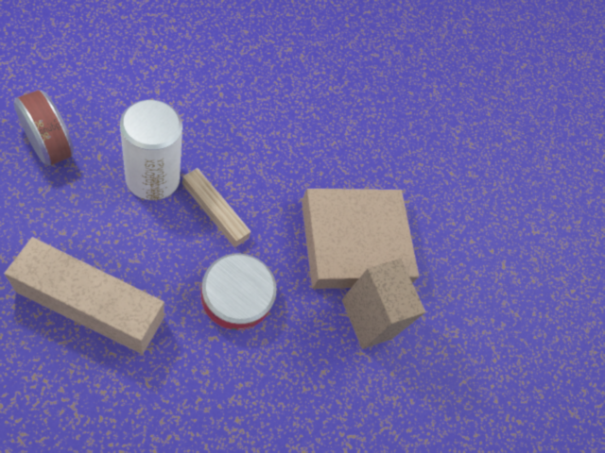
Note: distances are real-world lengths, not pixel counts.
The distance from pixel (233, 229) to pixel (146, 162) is 5.2 inches.
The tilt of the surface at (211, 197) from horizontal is 0°.
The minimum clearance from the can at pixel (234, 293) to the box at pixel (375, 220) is 2.0 inches.
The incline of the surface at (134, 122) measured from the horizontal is 0°.
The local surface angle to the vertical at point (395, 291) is 90°.
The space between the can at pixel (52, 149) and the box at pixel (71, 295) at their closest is 4.1 inches.
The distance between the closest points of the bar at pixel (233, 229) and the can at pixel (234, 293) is 0.8 inches.
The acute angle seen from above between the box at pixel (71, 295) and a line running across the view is 23°.
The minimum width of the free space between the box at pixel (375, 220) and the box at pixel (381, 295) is 0.2 inches.
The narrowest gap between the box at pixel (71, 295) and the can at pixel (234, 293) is 1.8 inches.
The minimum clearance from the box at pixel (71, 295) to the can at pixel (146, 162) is 4.7 inches.
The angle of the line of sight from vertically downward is 29°.
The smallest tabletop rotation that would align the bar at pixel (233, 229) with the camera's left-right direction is 49°.
